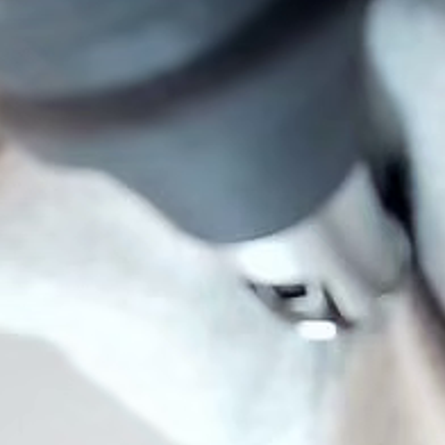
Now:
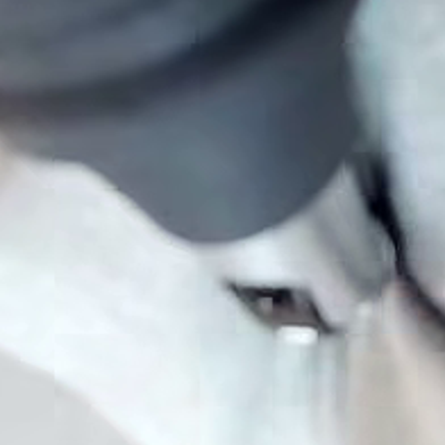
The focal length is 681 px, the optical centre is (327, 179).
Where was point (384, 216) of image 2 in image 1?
on the gripper
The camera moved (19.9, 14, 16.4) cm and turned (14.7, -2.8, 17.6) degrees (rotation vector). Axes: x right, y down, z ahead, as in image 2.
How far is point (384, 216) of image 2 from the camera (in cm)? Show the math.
Match in image 1: it moves with the camera, so can't triangulate
Depth by eye: about 9.6 cm
